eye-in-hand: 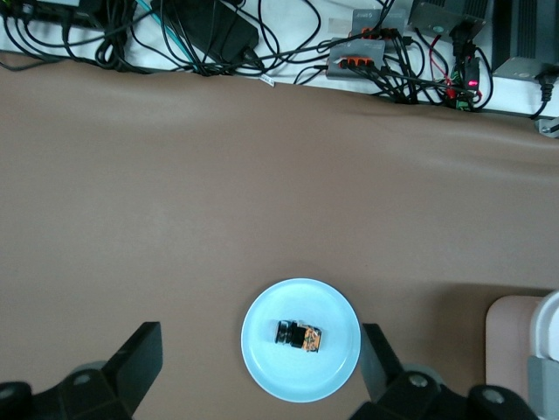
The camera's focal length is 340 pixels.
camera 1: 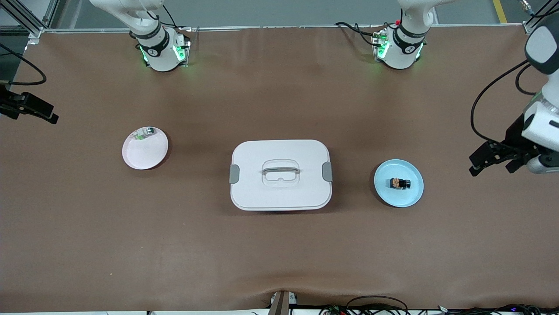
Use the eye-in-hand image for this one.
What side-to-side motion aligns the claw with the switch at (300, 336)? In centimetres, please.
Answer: right: 3.8
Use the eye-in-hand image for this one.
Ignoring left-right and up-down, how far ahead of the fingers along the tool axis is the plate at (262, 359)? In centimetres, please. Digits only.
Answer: 35.1
